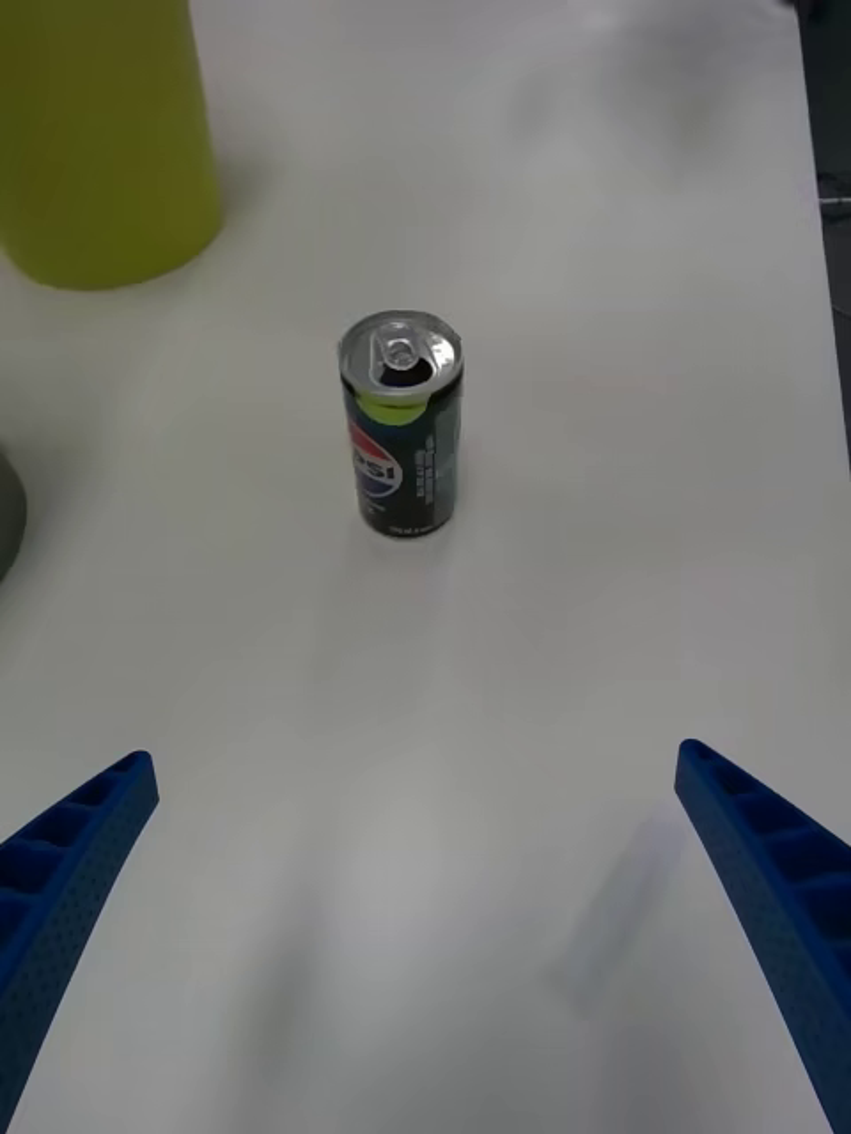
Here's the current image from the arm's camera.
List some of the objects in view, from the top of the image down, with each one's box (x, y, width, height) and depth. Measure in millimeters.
- yellow-green cylindrical container: [0, 0, 222, 289], 411 mm
- black pepsi can: [339, 310, 126, 229], 285 mm

